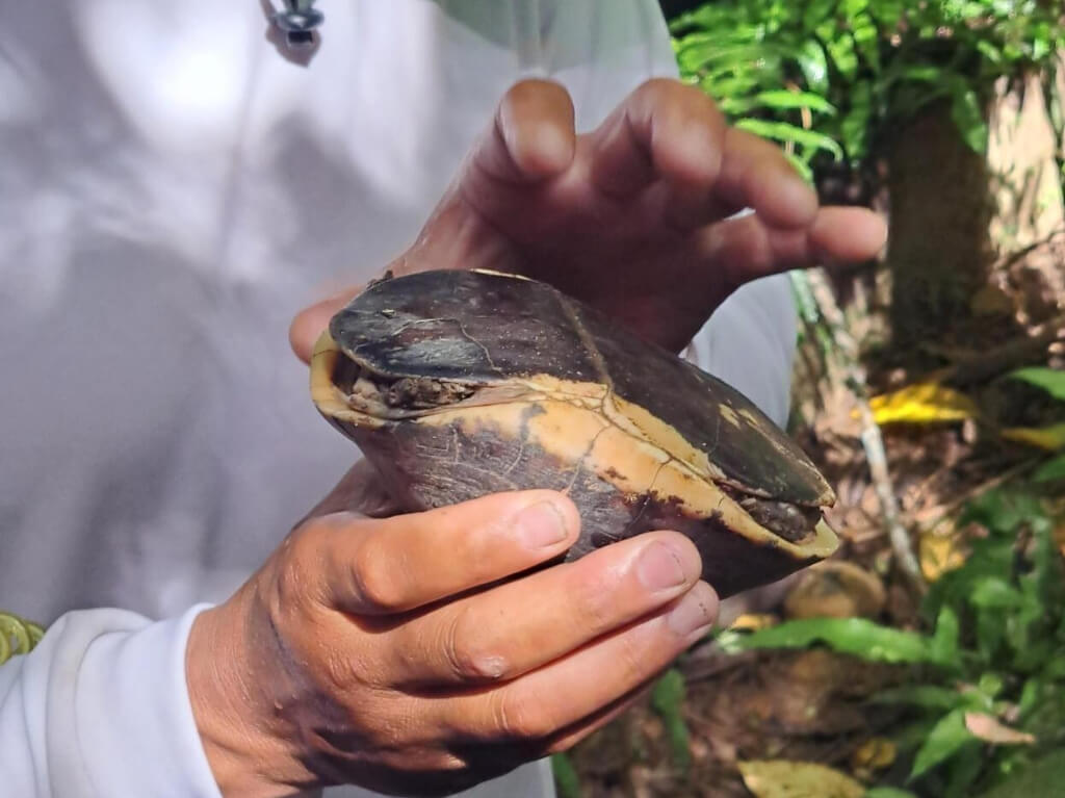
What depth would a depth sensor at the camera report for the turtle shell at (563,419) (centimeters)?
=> 34.4
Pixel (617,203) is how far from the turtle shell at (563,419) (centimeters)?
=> 10.6
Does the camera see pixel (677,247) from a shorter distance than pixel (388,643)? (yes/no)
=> No
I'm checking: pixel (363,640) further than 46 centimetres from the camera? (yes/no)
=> No
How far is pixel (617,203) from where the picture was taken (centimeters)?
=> 42.2
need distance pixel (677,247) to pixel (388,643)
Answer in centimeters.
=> 17.0
